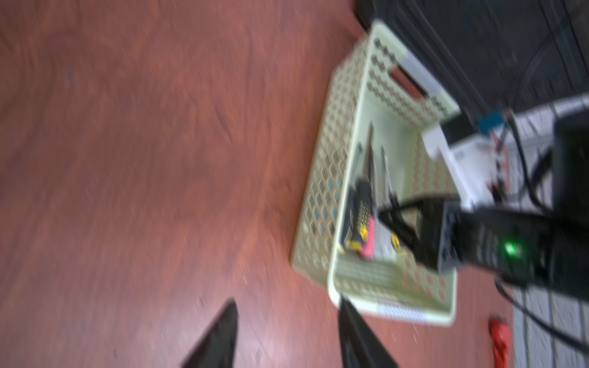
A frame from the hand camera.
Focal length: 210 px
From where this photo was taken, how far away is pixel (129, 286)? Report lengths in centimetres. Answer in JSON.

{"estimate_cm": 17.2}

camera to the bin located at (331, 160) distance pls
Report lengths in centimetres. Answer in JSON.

{"estimate_cm": 23.2}

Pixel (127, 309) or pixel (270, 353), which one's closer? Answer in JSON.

{"estimate": "pixel (127, 309)"}

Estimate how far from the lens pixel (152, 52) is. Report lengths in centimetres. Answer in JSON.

{"estimate_cm": 20.2}

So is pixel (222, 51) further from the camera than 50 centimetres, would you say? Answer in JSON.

{"estimate": false}

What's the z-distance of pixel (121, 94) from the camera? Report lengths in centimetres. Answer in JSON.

{"estimate_cm": 18.6}

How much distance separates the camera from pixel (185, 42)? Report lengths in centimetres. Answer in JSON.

{"estimate_cm": 21.8}

